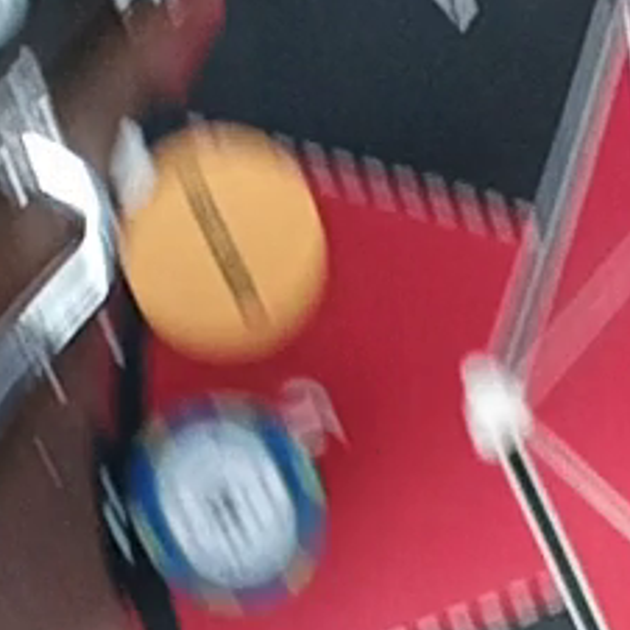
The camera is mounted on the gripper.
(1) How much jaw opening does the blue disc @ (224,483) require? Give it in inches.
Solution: 1.6
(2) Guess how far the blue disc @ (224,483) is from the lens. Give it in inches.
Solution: 7.6
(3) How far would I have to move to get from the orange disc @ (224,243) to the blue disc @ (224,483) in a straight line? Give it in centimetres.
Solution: 6.0
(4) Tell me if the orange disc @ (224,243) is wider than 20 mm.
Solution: yep
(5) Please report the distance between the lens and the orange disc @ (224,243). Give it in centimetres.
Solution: 22.0
